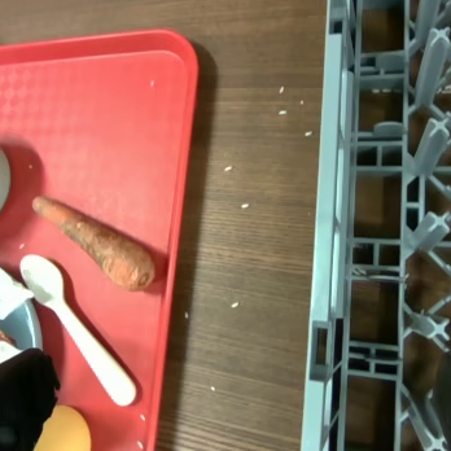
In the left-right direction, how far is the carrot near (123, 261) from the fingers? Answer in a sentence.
The left/right displacement of the carrot relative to the tool tip is 9.2 cm left.
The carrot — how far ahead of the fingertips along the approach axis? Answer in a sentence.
The along-axis distance from the fingertips to the carrot works out to 20.7 cm.
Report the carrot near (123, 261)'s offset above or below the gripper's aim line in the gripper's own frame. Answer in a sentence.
In the end effector's frame, the vertical correction needed to align with the carrot near (123, 261) is 9.4 cm down.
